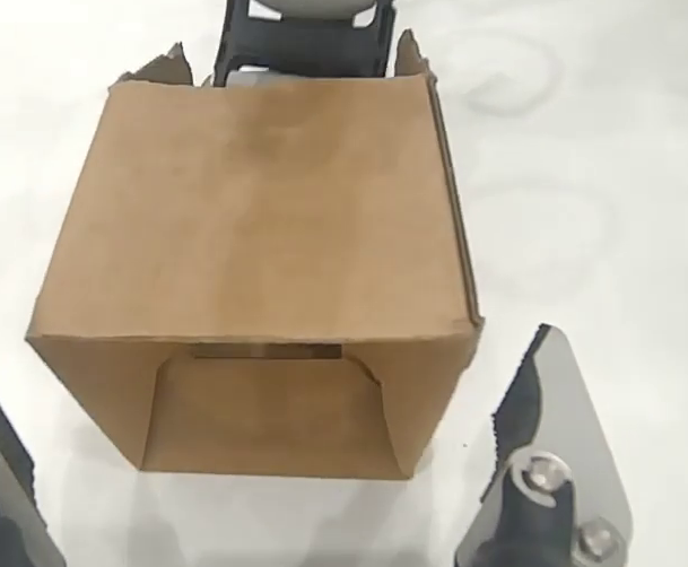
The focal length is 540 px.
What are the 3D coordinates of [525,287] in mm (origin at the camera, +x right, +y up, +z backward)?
(63, -2, -202)

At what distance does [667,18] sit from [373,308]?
0.31 metres

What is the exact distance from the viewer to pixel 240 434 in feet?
0.48

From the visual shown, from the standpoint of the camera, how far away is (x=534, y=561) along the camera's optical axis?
0.07 meters

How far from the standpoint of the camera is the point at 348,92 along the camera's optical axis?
0.451ft

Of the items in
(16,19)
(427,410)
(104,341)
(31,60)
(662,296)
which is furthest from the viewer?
(16,19)

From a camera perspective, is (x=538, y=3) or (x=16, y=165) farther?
(x=538, y=3)

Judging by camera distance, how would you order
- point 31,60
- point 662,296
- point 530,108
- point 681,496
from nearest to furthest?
point 681,496
point 662,296
point 530,108
point 31,60

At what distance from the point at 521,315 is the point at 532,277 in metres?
0.02

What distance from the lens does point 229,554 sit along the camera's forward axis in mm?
142

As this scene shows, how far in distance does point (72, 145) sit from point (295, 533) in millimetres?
204

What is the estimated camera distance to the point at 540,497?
0.08 metres

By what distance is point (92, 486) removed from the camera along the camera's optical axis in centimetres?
15.0

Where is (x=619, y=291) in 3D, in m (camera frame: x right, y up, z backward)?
(0.095, -0.003, -0.203)

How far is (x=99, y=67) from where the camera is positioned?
0.28m

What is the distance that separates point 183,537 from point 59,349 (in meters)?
0.08

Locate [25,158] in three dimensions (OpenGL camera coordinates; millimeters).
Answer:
(-151, 60, -238)

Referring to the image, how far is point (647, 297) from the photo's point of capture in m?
0.20

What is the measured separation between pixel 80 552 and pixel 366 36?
0.559 ft

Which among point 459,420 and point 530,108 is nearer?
point 459,420

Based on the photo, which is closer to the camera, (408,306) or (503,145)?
(408,306)

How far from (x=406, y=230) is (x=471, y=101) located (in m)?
0.18

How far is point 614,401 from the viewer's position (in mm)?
177
